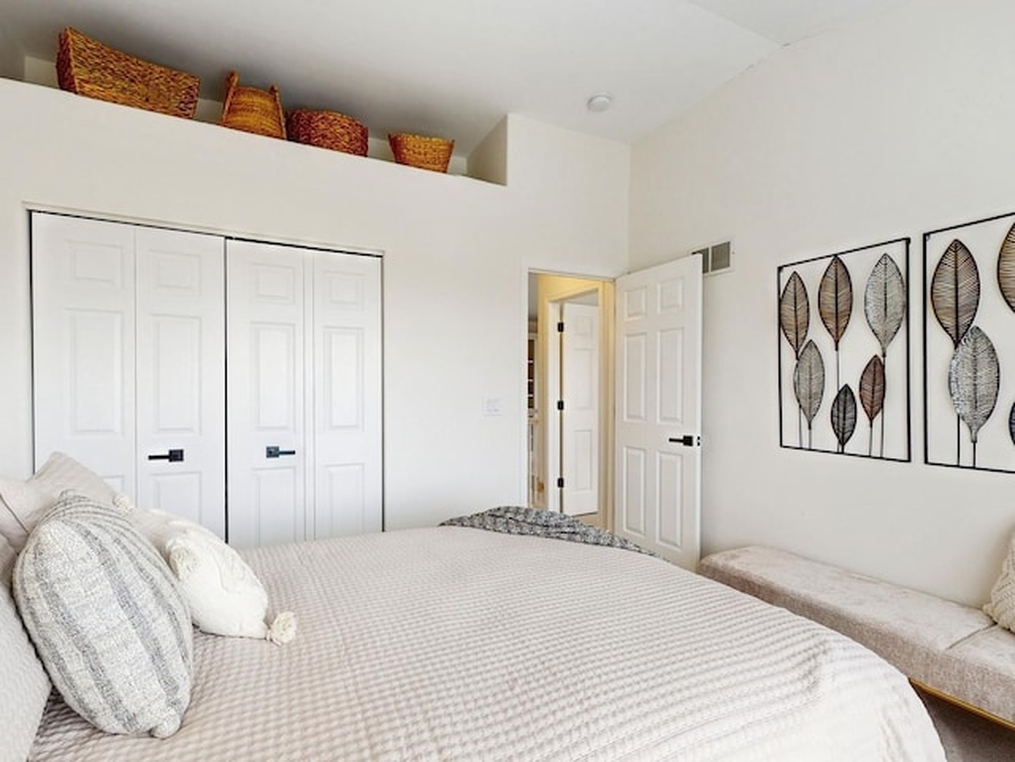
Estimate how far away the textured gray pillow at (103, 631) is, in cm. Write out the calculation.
Endpoints: (55, 501), (173, 734)
True size ≈ 41.6 cm
Size in the image = sqrt((173 - 55)^2 + (734 - 501)^2) = 261 px
Focal length ≈ 510 px
Distance from the camera = focal length * true size / size in the image = 510 * 41.6 / 261 = 81.3 cm
